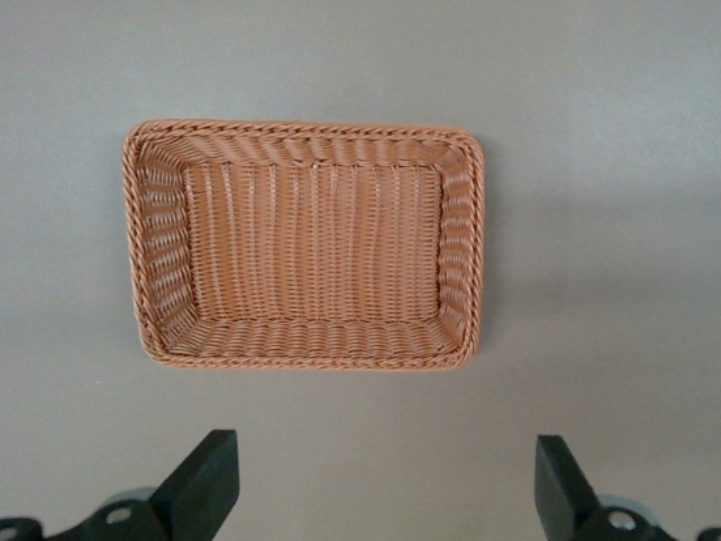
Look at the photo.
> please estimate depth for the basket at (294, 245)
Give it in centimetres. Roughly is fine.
Maybe 56 cm.
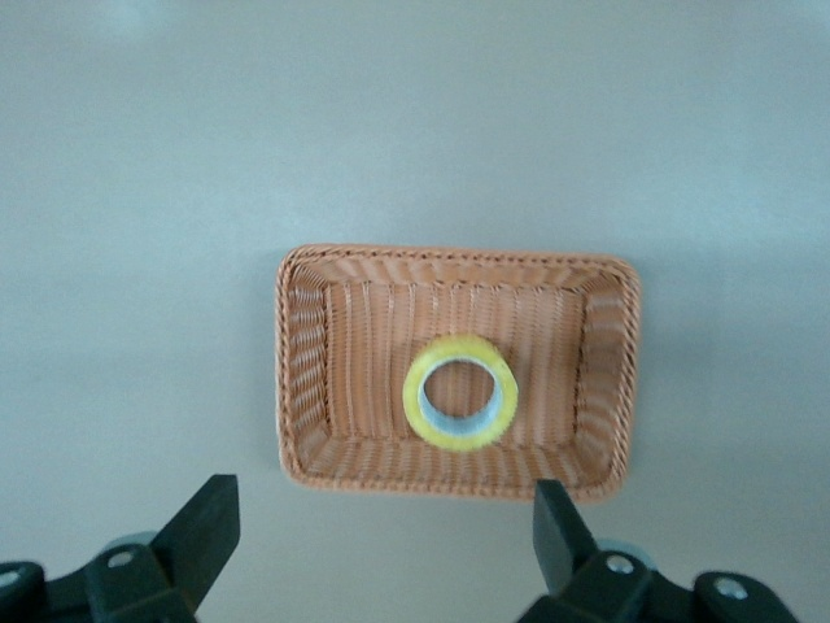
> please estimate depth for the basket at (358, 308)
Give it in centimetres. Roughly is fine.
Maybe 54 cm.
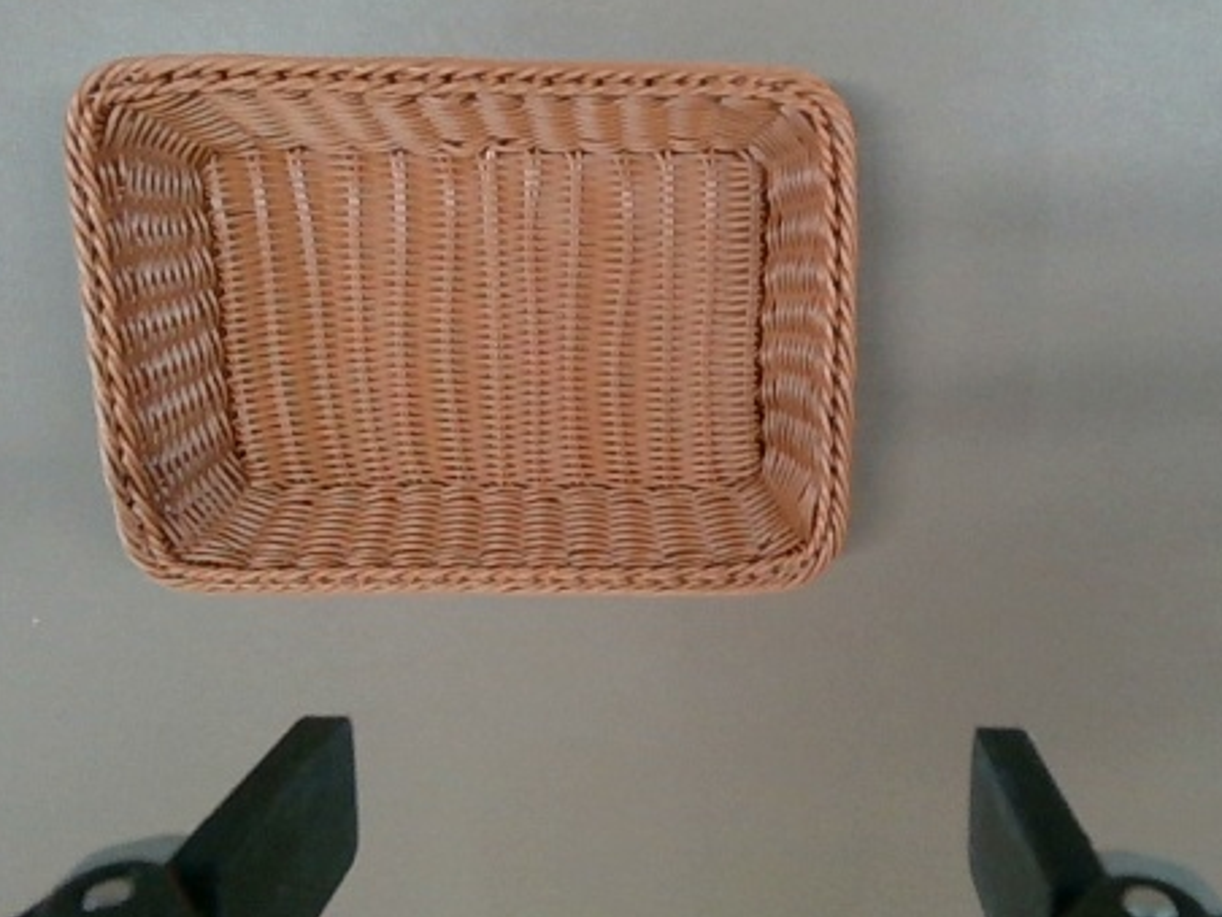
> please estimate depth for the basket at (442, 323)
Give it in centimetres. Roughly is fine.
Maybe 53 cm.
